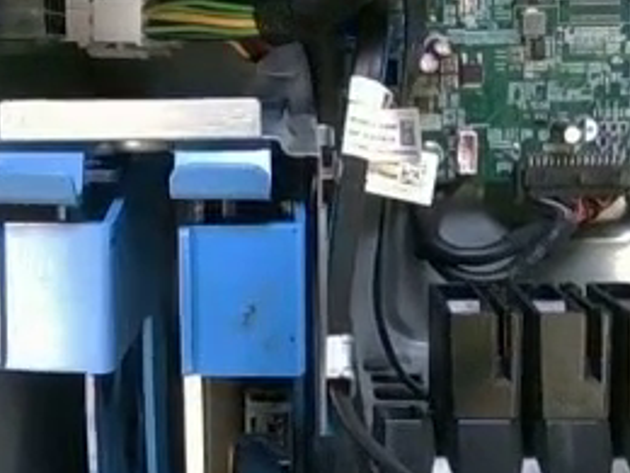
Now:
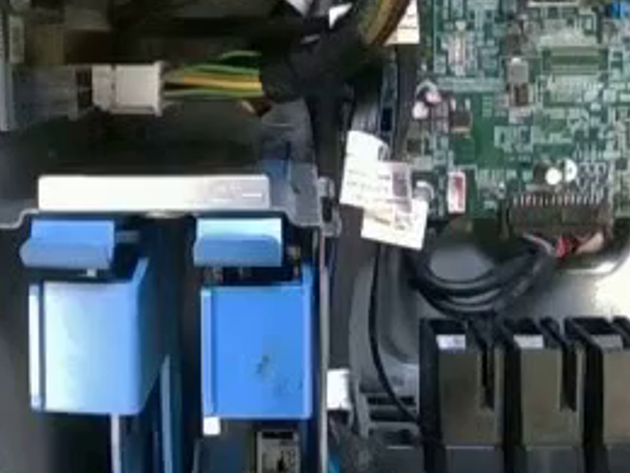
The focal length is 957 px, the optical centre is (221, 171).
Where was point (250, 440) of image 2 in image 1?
[237, 404]
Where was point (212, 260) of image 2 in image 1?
[191, 193]
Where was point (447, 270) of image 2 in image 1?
[457, 236]
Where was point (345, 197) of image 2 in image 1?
[347, 147]
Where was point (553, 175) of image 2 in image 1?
[572, 134]
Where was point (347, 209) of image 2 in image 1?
[349, 159]
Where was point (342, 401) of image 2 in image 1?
[344, 370]
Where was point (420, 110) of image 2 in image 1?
[428, 63]
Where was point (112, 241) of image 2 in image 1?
[82, 175]
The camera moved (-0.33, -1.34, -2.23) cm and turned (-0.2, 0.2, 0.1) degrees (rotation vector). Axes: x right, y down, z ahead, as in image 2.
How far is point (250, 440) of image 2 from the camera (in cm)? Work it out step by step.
Match in image 1: (237, 404)
Lens distortion: small
With the camera's turn undone = (237, 404) rotated by (0.2, -0.2, -0.1) degrees = (234, 400)
Parallax in y = 400 - 440 = -40 px
Pixels from centre = 400 - 171 = 229 px
Depth = (focal length · move down - pixels from centre · move ahead) / parallax = (957 · (-1.34) - 229 · (-2.23)) / (-40) = (-1282.38 - (-510.67)) / (-40) = -771.71 / (-40) = 19.3 cm
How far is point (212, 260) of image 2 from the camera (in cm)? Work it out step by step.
Match in image 1: (191, 193)
Lens distortion: small
With the camera's turn undone = (191, 193) rotated by (0.2, -0.2, -0.1) degrees = (188, 190)
Parallax in y = 190 - 260 = -70 px
Pixels from centre = 190 - 171 = 19 px
Depth = (focal length · move down - pixels from centre · move ahead) / parallax = (957 · (-1.34) - 19 · (-2.23)) / (-70) = (-1282.38 - (-42.37)) / (-70) = -1240.01 / (-70) = 17.7 cm
